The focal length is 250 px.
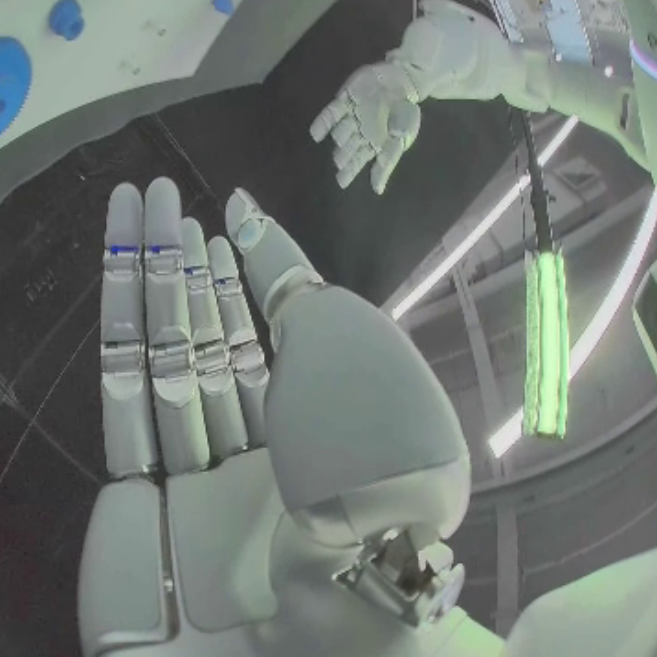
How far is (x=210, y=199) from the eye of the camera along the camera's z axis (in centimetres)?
77.4

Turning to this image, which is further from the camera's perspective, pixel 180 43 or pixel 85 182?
pixel 85 182

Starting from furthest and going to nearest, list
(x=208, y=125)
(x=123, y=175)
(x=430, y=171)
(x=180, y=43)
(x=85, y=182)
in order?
(x=430, y=171)
(x=208, y=125)
(x=123, y=175)
(x=85, y=182)
(x=180, y=43)

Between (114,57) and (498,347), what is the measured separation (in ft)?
10.512

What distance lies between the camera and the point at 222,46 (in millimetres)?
265

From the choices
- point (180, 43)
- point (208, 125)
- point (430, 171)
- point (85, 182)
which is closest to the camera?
point (180, 43)

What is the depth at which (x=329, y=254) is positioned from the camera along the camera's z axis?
1.155 meters

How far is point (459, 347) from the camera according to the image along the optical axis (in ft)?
8.896

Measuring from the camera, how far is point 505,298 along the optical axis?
8.457 feet

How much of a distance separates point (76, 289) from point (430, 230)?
1518mm

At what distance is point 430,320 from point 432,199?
203.9 cm

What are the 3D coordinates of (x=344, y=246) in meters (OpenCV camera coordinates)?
(0.078, -0.310, 1.158)

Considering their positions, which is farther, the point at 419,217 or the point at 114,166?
the point at 419,217

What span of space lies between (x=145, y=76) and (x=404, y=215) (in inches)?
45.97

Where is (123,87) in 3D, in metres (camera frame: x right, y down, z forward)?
(-0.218, -0.209, 0.155)

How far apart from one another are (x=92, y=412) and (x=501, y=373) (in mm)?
3265

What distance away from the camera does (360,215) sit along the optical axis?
1.093 meters

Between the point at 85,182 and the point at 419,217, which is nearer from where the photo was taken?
the point at 85,182

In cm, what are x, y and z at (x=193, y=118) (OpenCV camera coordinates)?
(-44.0, -56.2, 62.3)

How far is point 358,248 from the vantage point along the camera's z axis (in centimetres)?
118.7

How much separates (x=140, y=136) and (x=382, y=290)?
1.268m

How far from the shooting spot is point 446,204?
3.936 feet

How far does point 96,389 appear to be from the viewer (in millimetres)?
466
